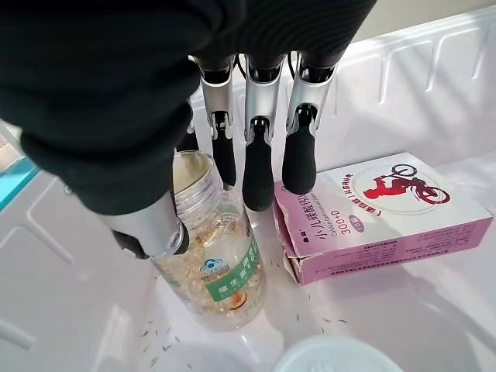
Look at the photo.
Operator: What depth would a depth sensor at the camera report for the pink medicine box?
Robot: Roughly 5.9 inches.
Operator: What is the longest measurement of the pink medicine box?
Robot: It comes to about 4.5 inches.
